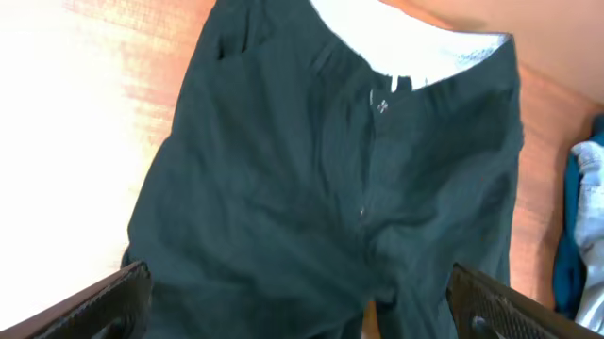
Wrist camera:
From the fingertips, the distance to the black fabric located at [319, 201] comes to 241 mm.
